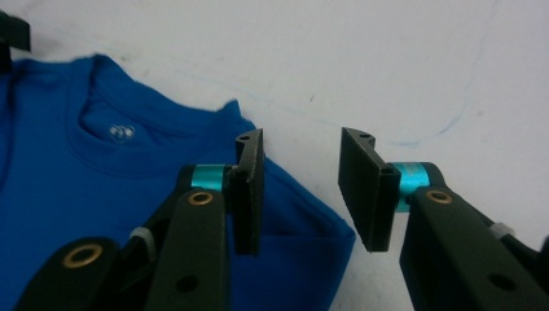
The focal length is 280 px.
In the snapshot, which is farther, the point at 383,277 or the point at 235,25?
the point at 235,25

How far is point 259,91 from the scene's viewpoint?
0.571 feet

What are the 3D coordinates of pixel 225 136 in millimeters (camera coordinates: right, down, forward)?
(-26, -10, 151)

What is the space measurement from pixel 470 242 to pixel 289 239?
0.203 feet

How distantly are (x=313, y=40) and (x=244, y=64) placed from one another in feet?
0.164

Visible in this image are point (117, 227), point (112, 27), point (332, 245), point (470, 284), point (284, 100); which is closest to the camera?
point (470, 284)

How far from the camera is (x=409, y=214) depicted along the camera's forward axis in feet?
0.238

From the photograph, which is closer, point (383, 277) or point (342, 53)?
point (383, 277)

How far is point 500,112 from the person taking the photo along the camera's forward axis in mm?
139

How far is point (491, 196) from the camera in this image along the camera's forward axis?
0.119 metres

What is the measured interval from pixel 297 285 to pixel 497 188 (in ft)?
0.316

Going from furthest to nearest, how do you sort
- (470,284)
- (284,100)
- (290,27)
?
(290,27)
(284,100)
(470,284)

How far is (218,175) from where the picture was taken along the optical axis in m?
0.082

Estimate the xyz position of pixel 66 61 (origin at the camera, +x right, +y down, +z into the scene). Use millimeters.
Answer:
(-162, -73, 218)

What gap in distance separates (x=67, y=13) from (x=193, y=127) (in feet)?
0.735

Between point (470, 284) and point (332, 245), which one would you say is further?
point (332, 245)

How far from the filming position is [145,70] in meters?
0.204

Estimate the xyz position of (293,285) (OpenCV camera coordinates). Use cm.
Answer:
(0.7, 4.7, 10.0)

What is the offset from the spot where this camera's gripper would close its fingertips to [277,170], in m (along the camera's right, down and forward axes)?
(-0.007, 0.001, 0.027)

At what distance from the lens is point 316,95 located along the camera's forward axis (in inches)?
6.48

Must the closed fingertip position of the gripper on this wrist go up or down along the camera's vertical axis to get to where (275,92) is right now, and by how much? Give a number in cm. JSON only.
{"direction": "up", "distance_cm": 4.4}

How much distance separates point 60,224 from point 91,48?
0.159m

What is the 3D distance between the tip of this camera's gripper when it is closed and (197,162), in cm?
5.9

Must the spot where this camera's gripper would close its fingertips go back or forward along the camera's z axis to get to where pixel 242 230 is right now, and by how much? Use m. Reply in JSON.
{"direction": "back", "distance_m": 0.032}

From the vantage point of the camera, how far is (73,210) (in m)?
0.145

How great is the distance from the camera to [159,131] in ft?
0.545

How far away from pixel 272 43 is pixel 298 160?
3.81 inches
